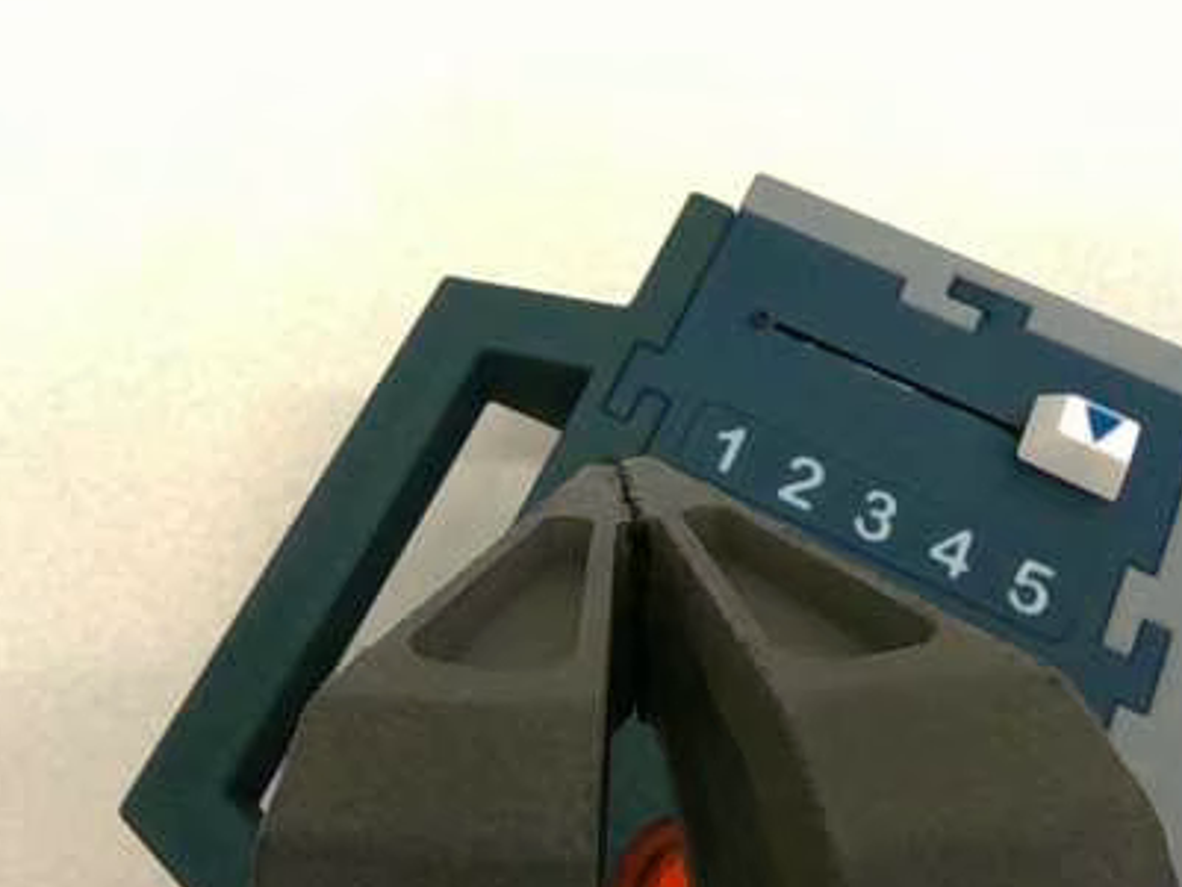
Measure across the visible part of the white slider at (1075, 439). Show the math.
Actual size ≈ 1.8 cm
Endpoints: (1030, 419), (1129, 464)
Size in the image = √((1129 − 1030)² + (464 − 419)²) = 109 px
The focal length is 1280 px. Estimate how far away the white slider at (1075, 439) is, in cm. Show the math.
Depth = focal length × actual size ÷ size in the image = 1280 × 1.8 ÷ 109 = 21.1 cm
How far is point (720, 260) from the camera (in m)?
0.26
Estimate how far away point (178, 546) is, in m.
0.33
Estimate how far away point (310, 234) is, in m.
0.37
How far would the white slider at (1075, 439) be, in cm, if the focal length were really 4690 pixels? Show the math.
Depth = focal length × actual size ÷ size in the image = 4690 × 1.8 ÷ 109 = 77.4 cm
